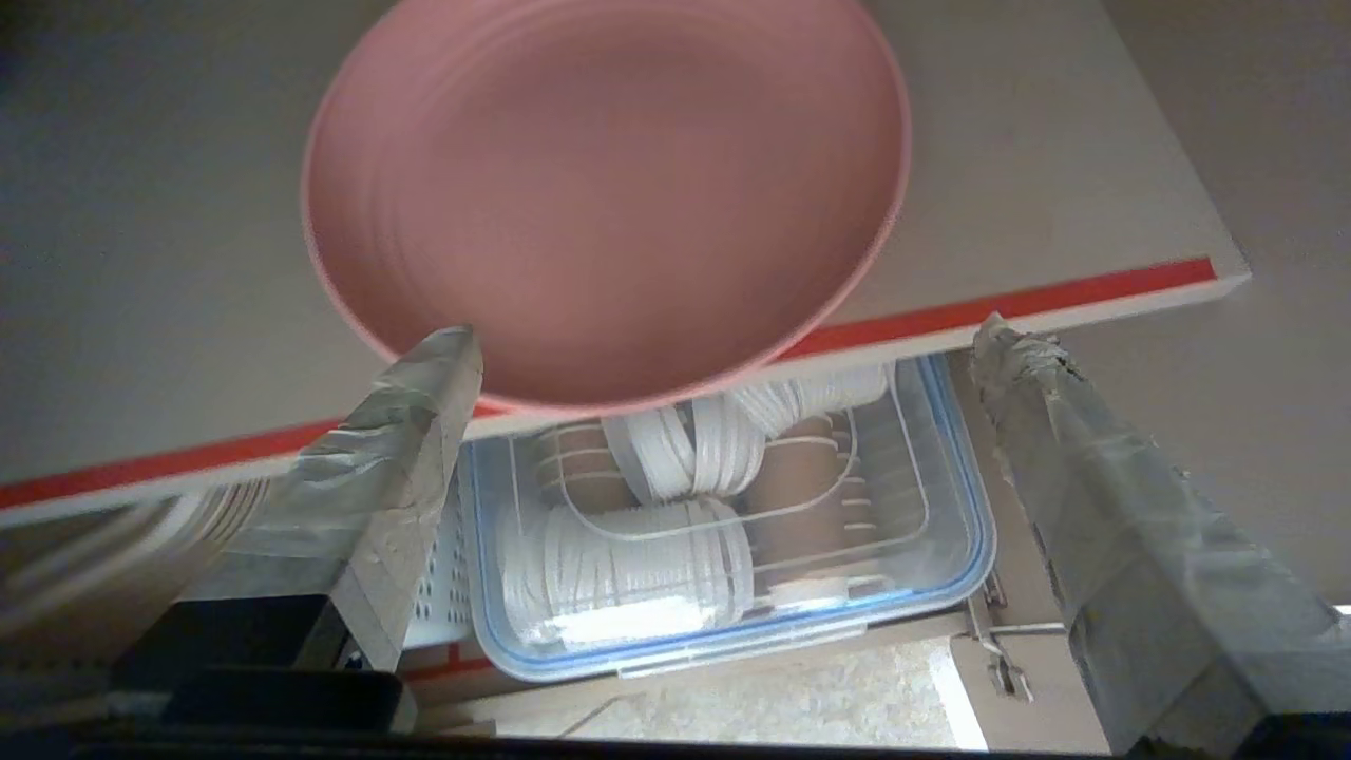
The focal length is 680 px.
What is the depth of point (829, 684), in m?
0.644
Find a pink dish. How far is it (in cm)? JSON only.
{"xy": [603, 183], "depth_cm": 25.4}
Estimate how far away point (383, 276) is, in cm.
22.6
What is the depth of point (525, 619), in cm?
39.6
